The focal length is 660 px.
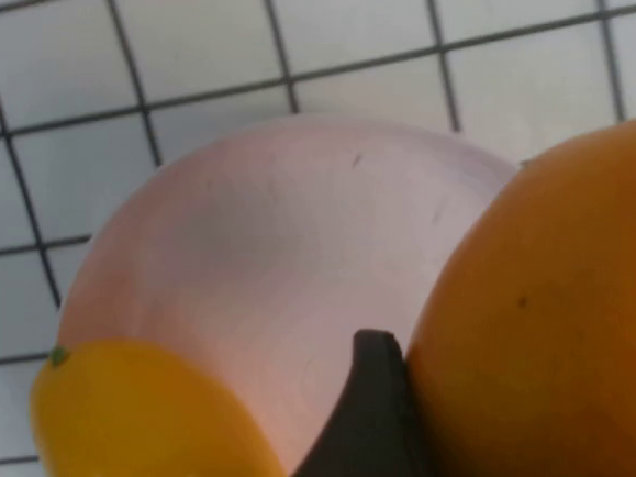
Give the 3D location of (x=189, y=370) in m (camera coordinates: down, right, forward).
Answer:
(0.041, -0.039, 0.204)

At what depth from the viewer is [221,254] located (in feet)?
0.73

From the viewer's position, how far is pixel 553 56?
203mm

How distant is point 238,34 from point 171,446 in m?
0.13

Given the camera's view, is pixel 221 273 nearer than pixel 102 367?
No

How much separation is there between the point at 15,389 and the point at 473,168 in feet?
0.59

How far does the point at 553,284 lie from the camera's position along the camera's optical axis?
8.1 centimetres

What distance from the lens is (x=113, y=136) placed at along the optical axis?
0.736 feet

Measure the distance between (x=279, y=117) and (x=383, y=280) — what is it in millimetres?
63

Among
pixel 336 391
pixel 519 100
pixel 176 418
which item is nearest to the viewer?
pixel 176 418

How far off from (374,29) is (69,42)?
100 millimetres

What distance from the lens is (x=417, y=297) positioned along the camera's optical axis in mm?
218

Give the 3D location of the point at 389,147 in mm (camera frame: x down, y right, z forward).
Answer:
(-28, 22, 208)

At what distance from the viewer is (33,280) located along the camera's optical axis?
23.7 centimetres

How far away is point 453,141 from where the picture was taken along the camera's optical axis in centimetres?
20.6

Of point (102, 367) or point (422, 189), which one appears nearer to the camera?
point (102, 367)

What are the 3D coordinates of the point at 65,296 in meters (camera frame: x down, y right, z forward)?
(0.020, -0.089, 0.236)

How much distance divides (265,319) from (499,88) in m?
0.11

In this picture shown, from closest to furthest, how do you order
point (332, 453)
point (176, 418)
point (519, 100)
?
point (332, 453), point (176, 418), point (519, 100)

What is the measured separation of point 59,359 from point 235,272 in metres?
0.06

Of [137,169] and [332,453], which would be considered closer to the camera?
[332,453]

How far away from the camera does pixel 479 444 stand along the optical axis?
0.09 metres

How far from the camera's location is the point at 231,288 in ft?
0.74
